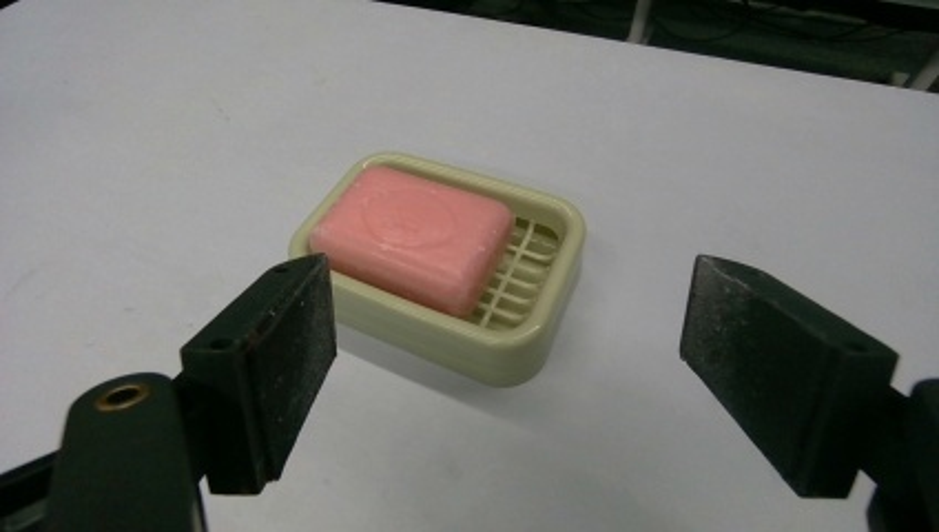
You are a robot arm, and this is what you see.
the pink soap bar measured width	5.3 cm
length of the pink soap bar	7.5 cm
